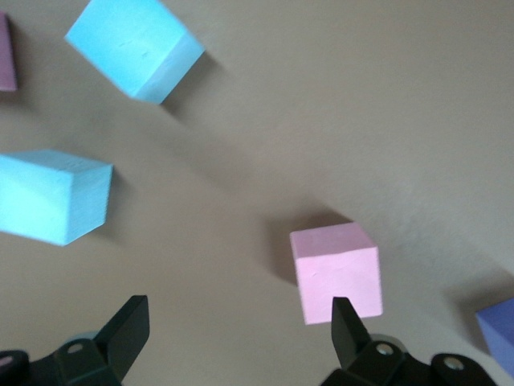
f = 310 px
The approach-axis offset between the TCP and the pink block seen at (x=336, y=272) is 8 cm.
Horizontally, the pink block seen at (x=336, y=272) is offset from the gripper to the right.
